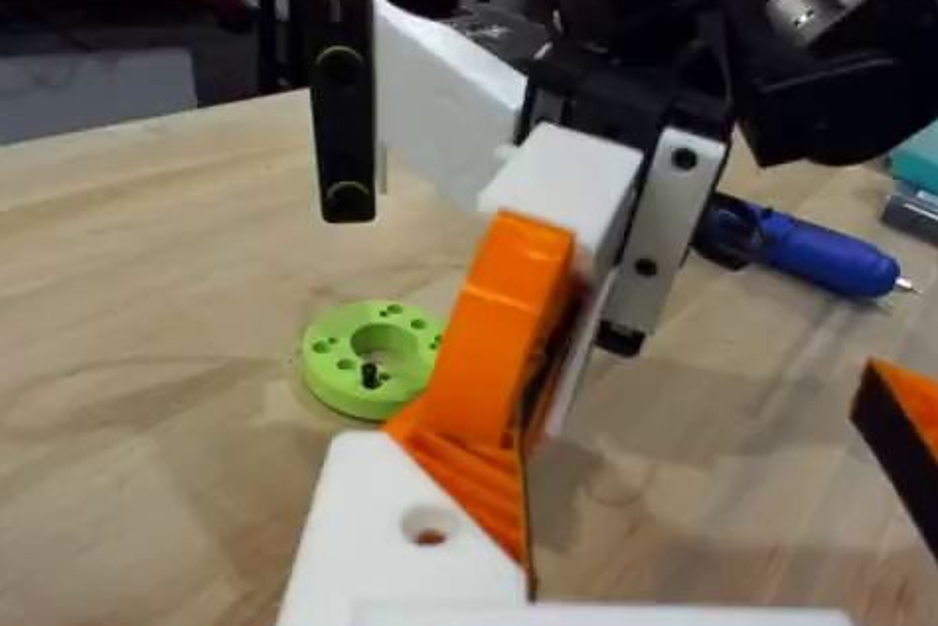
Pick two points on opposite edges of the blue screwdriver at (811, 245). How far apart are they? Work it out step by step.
Actual span ≈ 4.5 cm
Edges: (801, 277), (819, 225)
Span in the image = √((819 − 801)² + (277 − 225)²) = 55 px
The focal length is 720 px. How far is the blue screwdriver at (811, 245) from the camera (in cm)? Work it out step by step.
Depth = focal length × actual span ÷ span in the image = 720 × 4.5 ÷ 55 = 58.9 cm
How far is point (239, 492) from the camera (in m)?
0.333
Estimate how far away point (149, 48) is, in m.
1.387
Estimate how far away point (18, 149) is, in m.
0.529
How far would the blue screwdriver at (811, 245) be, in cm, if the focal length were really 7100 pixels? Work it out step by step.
Depth = focal length × actual span ÷ span in the image = 7100 × 4.5 ÷ 55 = 580.9 cm
